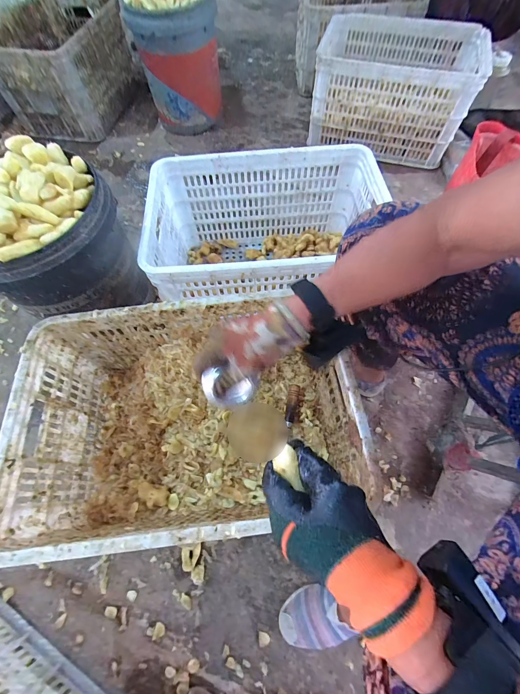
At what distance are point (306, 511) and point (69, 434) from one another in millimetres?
513

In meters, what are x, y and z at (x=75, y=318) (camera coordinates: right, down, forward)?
(-0.322, -0.050, 0.506)

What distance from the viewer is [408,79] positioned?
0.877m

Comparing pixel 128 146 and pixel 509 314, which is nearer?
pixel 509 314

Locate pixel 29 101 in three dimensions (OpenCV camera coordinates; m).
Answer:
(-0.834, -0.888, 1.022)

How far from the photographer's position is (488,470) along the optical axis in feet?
1.897

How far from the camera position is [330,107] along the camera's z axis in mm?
968

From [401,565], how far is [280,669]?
528mm

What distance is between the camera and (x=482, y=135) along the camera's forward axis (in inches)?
25.46

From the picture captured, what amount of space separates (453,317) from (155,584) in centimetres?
70.2

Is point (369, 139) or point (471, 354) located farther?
point (369, 139)

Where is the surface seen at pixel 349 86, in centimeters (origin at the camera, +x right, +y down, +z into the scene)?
(28.4, -82.7, 90.0)

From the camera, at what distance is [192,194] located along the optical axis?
75.2 centimetres

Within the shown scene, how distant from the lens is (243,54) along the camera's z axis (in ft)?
4.353

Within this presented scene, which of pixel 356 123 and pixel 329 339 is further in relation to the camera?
pixel 356 123

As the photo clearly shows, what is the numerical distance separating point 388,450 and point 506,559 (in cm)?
34.0

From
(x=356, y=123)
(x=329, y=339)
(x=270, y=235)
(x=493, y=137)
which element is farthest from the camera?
(x=356, y=123)

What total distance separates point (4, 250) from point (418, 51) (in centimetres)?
149.6

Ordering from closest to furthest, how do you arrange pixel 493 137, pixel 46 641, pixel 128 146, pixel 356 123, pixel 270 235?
pixel 46 641, pixel 493 137, pixel 270 235, pixel 356 123, pixel 128 146

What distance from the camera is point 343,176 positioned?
29.30 inches

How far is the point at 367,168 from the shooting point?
66.2 centimetres

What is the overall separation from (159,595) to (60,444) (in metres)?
0.346

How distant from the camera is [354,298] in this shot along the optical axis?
0.309 meters
